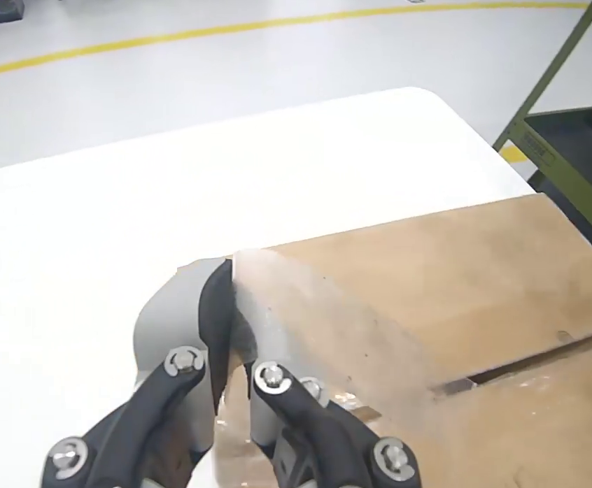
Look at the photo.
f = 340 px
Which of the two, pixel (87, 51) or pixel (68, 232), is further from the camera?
pixel (87, 51)
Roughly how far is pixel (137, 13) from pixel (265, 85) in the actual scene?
1.15 metres
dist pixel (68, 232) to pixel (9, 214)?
0.10 metres
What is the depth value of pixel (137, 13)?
2.15 metres
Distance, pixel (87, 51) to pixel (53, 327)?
2.12 metres
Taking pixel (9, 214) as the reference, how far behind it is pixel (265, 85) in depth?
1.41 metres
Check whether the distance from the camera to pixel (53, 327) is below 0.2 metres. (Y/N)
N
